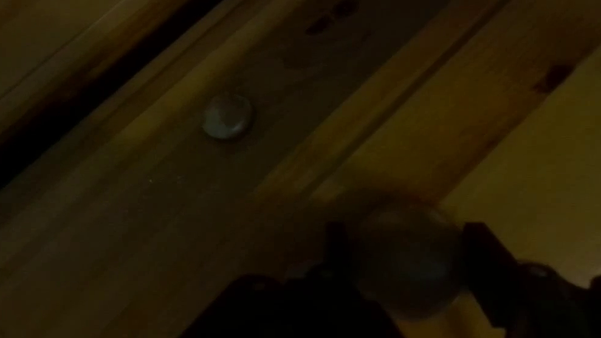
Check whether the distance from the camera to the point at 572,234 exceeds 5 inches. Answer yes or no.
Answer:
yes
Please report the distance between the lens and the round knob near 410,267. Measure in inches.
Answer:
~6.5 inches
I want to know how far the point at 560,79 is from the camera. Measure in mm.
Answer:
~206 millimetres
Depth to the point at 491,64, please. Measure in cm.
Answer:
~21.4 centimetres
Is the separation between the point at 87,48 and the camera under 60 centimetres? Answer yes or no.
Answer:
yes
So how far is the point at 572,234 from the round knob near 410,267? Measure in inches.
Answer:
~2.9 inches
